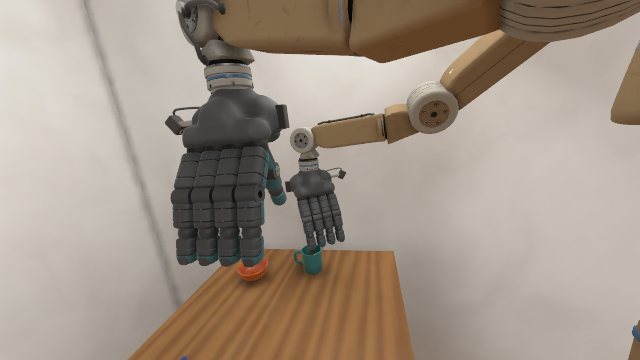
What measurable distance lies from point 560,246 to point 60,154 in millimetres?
1826

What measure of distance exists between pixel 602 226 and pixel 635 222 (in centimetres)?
8.4

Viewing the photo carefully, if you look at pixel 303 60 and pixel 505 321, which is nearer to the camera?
pixel 303 60

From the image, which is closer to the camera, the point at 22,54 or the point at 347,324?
the point at 347,324

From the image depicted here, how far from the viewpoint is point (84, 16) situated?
91.6 cm

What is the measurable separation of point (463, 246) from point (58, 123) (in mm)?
1575

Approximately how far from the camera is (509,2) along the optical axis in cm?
11.1

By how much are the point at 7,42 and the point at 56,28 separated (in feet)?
0.557

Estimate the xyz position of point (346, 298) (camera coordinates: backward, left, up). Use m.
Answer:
(-0.628, -0.074, -0.331)

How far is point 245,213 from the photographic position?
0.244 meters

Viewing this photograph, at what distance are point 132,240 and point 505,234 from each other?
5.160ft

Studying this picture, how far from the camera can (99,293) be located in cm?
91.6

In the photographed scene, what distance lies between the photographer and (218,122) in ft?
0.854

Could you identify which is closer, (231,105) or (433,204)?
(231,105)

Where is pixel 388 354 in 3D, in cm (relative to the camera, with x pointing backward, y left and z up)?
(-46.8, -14.3, -36.4)

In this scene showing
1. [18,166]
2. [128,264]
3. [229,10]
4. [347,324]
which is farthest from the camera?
[128,264]

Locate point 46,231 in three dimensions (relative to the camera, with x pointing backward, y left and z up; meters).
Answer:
(-0.777, 0.947, -0.178)

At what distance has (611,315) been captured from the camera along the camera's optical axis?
815 millimetres

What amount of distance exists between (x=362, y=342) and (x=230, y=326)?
33.5 centimetres

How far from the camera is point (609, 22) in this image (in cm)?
11.9

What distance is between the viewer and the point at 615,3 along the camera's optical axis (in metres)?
0.097

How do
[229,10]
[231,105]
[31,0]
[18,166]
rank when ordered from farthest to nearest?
1. [31,0]
2. [18,166]
3. [231,105]
4. [229,10]

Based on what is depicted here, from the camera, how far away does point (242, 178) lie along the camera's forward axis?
25.1 cm
